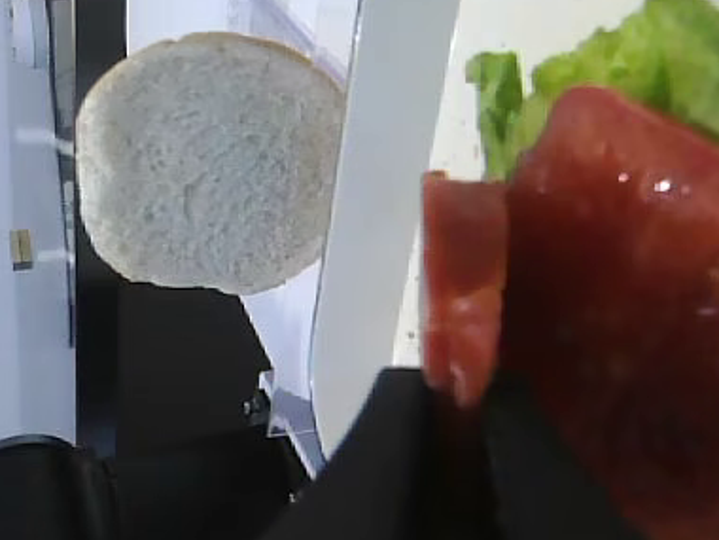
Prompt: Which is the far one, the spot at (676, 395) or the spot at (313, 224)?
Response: the spot at (313, 224)

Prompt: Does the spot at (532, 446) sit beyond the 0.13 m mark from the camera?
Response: no

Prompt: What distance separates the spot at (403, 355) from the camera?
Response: 0.286 m

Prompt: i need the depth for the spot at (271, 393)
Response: 0.509 m

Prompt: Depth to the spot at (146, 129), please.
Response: 0.271 m

